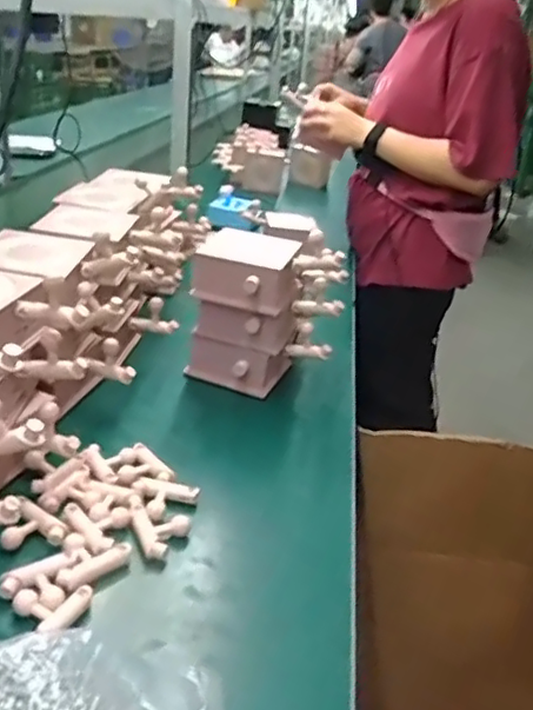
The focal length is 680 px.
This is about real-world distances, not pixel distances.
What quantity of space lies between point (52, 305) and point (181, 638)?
11.14 inches

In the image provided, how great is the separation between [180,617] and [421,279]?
971 mm

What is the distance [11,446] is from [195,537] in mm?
187

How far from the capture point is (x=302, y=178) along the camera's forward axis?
76.81 inches

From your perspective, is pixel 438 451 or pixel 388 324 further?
pixel 388 324

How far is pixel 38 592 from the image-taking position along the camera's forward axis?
505 millimetres

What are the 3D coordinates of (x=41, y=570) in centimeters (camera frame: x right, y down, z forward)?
(-17.0, 16.2, 52.0)

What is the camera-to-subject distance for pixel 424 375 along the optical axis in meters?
1.370

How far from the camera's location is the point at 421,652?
1.072 metres

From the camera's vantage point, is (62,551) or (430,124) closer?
(62,551)

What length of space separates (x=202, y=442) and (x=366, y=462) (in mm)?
301

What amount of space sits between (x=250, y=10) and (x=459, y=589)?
2.071 meters

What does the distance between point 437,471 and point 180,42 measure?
101.8 centimetres

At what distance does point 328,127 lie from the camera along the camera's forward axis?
1.271m

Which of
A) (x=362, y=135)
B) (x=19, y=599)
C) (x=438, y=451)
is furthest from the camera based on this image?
(x=362, y=135)

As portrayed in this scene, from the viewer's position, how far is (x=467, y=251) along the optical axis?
4.312ft

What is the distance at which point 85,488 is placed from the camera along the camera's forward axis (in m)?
0.613

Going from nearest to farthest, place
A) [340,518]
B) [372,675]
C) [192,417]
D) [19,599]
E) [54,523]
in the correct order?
1. [19,599]
2. [54,523]
3. [340,518]
4. [192,417]
5. [372,675]

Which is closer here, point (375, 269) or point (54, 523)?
point (54, 523)

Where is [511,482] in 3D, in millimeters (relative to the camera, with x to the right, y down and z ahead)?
(332, 171, 947)

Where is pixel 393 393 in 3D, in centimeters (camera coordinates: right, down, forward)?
(25.2, 7.5, 136.4)

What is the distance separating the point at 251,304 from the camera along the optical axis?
0.766m

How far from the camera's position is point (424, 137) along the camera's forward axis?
119.9cm
